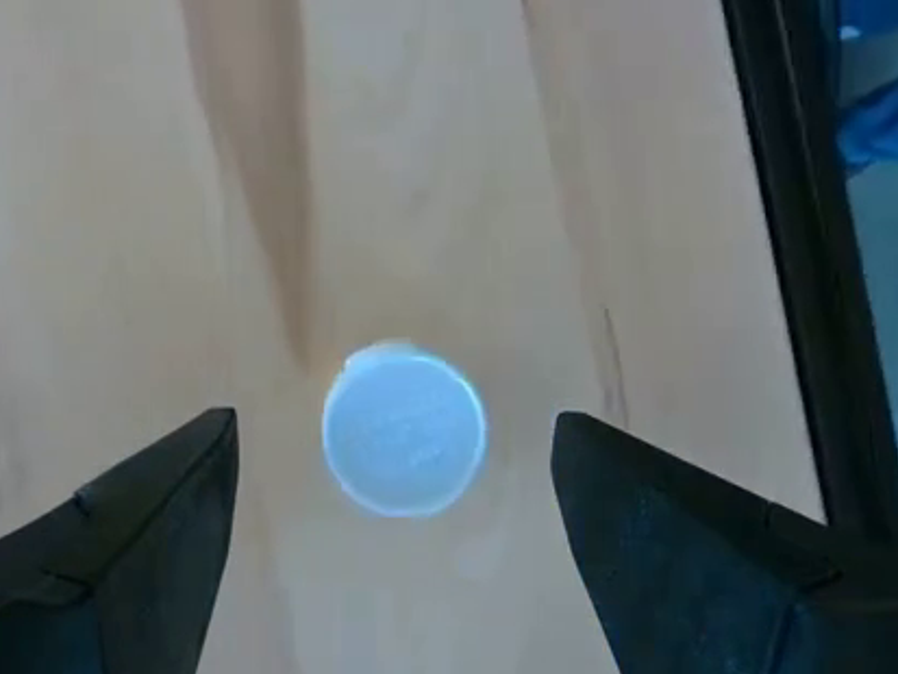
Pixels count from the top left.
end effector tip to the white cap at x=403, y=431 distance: 0.4 centimeters.
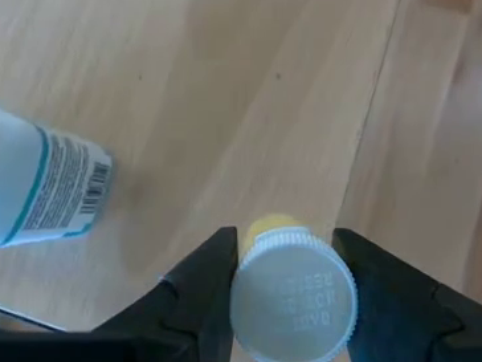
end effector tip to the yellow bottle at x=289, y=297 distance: 3.0 centimeters.
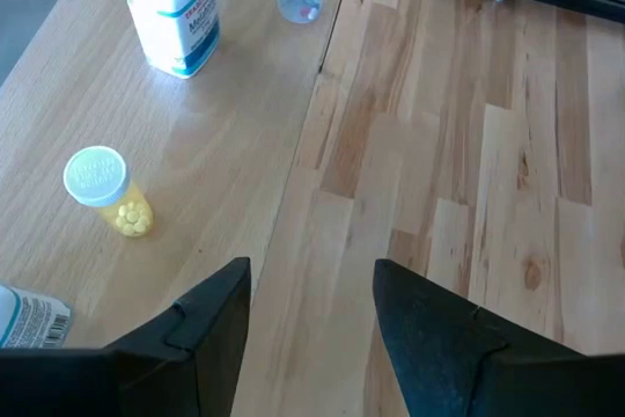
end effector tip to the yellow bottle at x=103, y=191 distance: 10.6 centimeters.
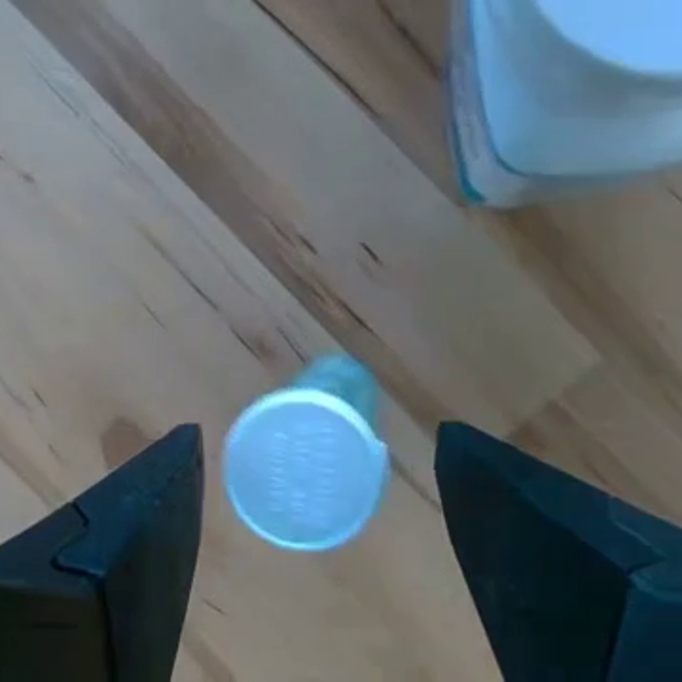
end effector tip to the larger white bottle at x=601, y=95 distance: 6.7 centimeters.
